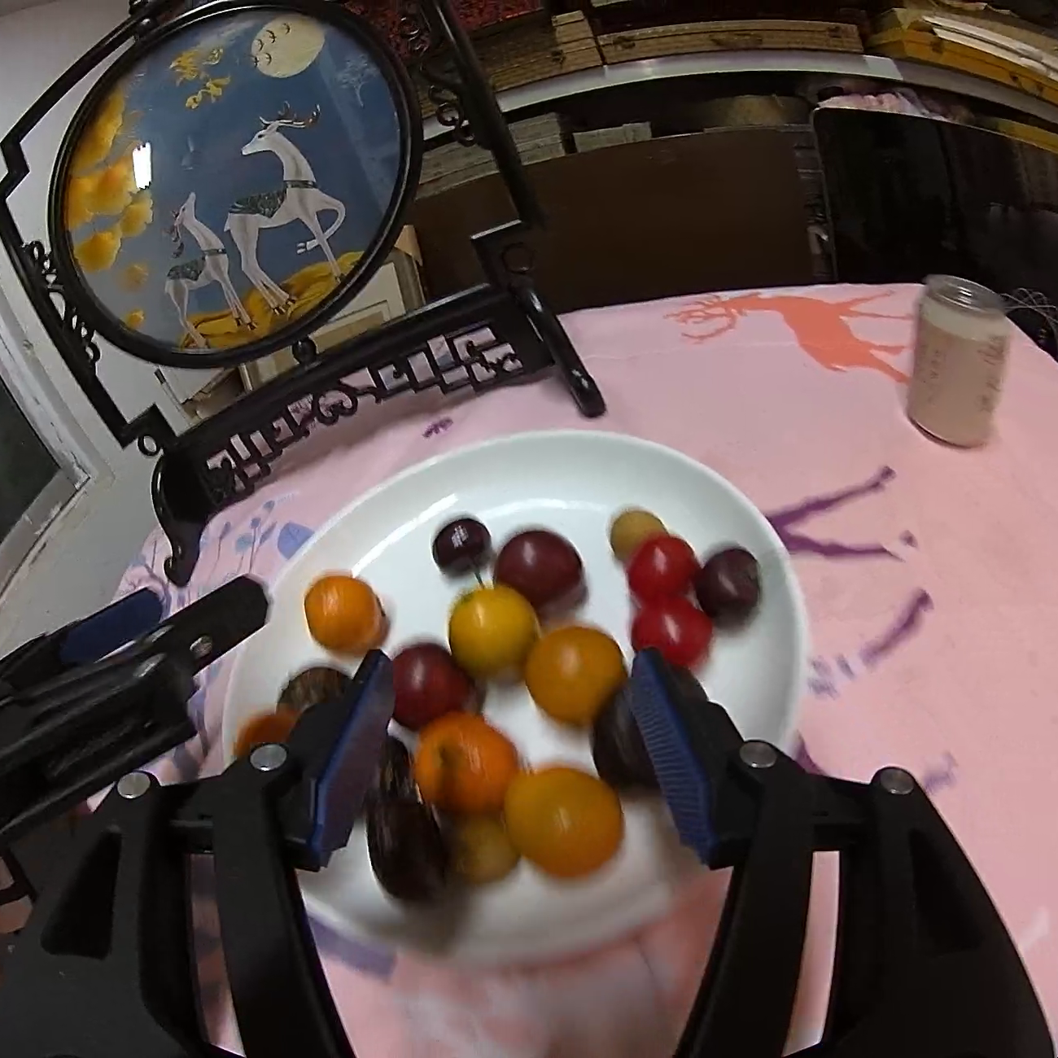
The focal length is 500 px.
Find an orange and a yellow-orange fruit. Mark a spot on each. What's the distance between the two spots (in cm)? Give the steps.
Orange: at (343, 613), depth ~ 22.1 cm
Yellow-orange fruit: at (493, 629), depth ~ 17.9 cm
Gap in the image plane ~ 7.2 cm
Depth gap = 22.1 - 17.9 = 4.2 cm
Distance = sqrt(gap in the image plane**2 + depth gap**2) = sqrt(7.2**2 + 4.2**2) = 8.3 cm
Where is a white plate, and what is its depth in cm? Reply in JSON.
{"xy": [565, 465], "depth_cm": 26.8}
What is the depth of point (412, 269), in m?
0.979
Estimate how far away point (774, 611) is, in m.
0.166
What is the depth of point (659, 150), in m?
0.717
